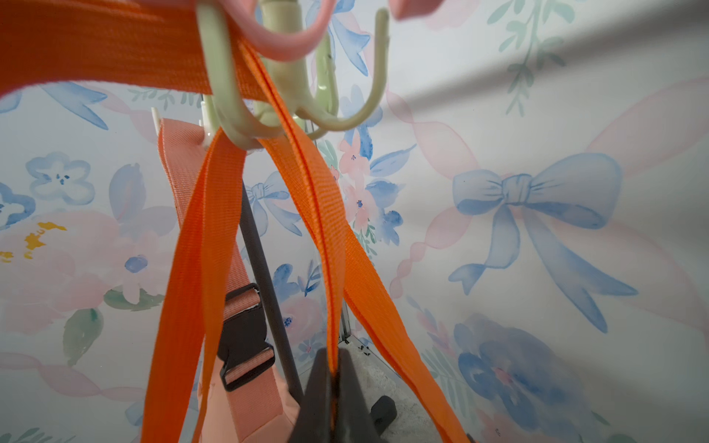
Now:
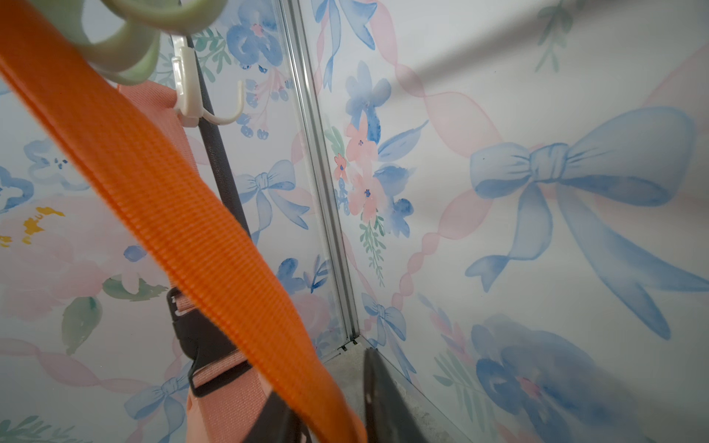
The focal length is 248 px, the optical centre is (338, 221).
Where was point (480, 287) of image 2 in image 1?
[461, 290]
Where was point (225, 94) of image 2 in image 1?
hidden
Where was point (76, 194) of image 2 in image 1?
[78, 208]
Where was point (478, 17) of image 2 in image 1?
[459, 62]
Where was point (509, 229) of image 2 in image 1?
[486, 241]
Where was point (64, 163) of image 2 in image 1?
[66, 178]
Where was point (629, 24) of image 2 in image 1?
[574, 88]
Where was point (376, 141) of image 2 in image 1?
[368, 157]
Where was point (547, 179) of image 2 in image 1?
[515, 202]
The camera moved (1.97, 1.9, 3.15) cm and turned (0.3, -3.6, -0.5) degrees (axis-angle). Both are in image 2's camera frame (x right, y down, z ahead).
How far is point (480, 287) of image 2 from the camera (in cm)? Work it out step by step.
Same point in image 1: (461, 290)
Lens distortion: small
Corrected for the turn = (461, 290) rotated by (-0.3, 3.6, 0.5) degrees = (481, 295)
Parallax in y = 295 - 287 = 8 px, too small to triangulate
Depth by eye: about 30.4 cm
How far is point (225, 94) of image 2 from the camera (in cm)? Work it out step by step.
Same point in image 1: hidden, so can't triangulate
Depth by eye: about 45.1 cm
